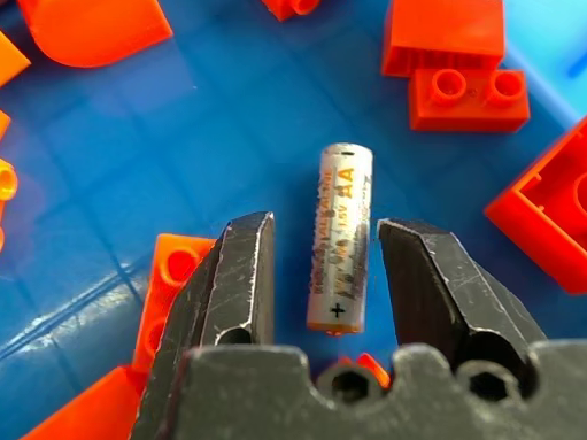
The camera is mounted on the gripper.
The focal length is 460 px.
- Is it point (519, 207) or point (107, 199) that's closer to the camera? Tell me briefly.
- Point (519, 207) is nearer the lens.
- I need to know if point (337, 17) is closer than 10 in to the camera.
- yep
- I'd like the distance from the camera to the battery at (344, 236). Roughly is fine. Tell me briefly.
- Estimated at 4 in.
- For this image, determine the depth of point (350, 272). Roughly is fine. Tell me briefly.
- Approximately 4 in.
